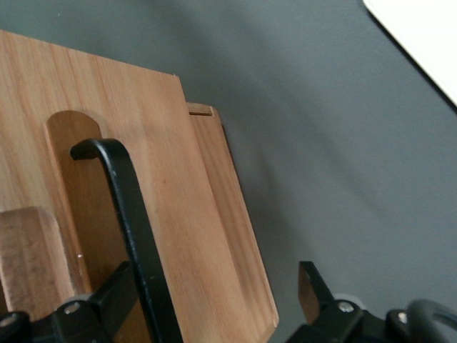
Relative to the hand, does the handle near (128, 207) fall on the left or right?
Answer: left
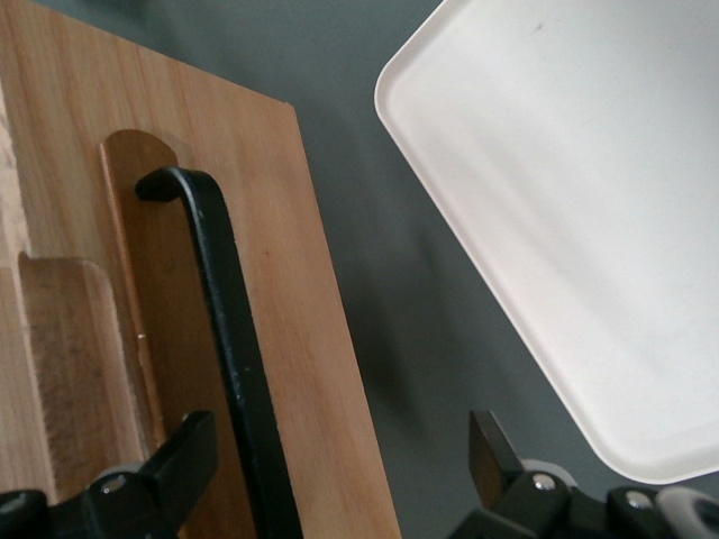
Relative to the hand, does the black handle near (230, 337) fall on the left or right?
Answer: left
